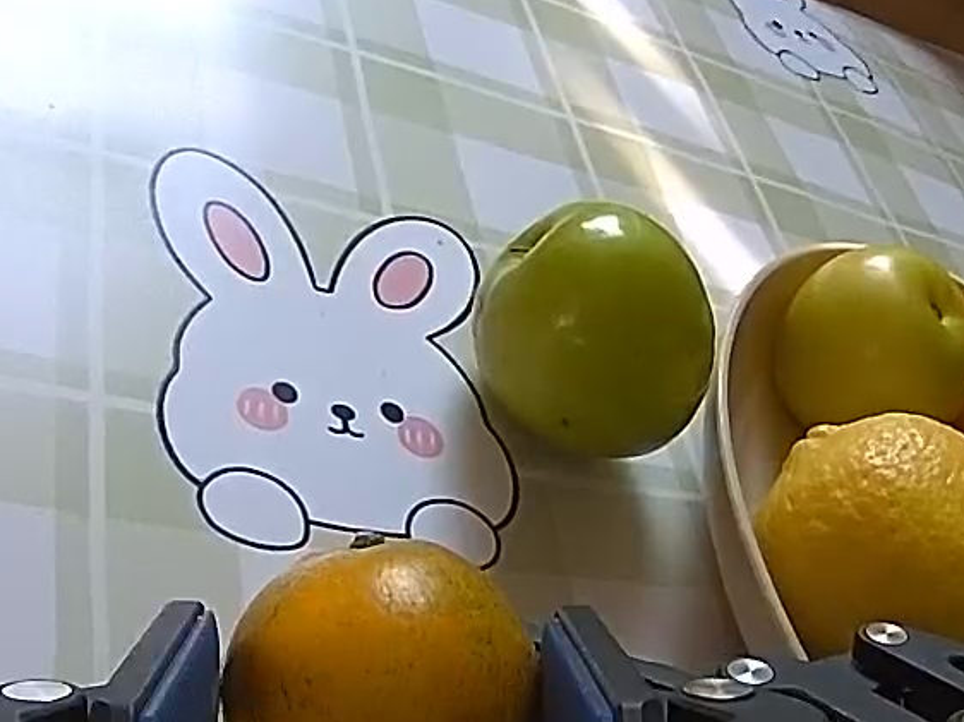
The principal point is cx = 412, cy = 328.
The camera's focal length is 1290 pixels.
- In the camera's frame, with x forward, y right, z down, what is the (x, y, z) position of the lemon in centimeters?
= (19.8, 8.9, 3.4)
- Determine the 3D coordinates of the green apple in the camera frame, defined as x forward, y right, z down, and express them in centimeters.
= (22.0, 3.9, -0.1)
